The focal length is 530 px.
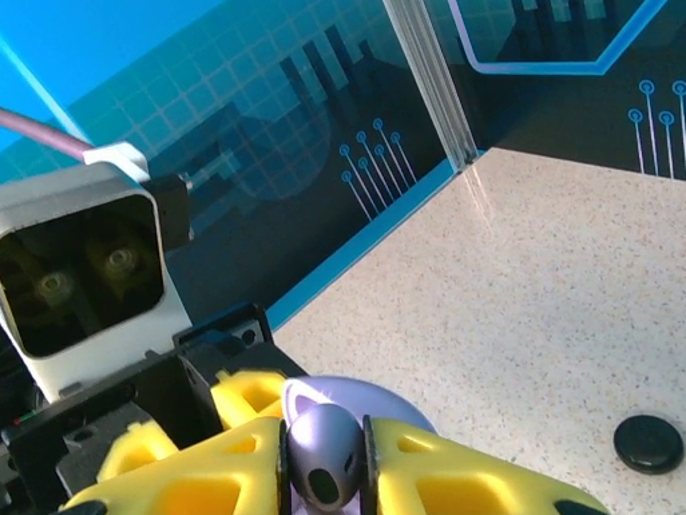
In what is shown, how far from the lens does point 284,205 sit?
0.817 meters

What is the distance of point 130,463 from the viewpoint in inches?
4.99

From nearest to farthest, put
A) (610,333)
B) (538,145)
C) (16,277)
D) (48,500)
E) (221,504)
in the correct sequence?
1. (221,504)
2. (16,277)
3. (48,500)
4. (610,333)
5. (538,145)

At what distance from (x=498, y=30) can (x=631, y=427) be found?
1.758 ft

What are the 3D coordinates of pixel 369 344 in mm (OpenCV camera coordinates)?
(34, 112, 678)

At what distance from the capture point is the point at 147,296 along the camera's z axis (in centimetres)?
15.5

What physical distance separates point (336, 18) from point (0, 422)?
2.319 feet

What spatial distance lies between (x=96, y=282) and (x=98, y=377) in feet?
0.134

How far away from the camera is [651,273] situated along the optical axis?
0.569 meters

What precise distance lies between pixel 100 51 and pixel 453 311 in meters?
0.540

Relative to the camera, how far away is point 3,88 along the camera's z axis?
0.583 meters

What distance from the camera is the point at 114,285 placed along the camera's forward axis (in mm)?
145

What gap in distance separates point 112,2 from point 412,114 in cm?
48.9

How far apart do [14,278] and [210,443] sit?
77 mm

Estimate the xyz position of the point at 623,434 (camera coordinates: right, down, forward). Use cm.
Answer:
(23.3, 14.6, 44.4)

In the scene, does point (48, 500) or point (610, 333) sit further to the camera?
point (610, 333)

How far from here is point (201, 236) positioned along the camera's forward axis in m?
0.761

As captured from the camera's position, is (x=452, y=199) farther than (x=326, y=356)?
Yes

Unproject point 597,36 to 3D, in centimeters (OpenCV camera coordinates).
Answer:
(29.6, -25.8, 61.7)

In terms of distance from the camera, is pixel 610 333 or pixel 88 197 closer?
pixel 88 197

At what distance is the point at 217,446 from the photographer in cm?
7.8

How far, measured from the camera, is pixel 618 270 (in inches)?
23.28

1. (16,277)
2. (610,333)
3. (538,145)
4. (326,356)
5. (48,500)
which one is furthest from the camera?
(538,145)
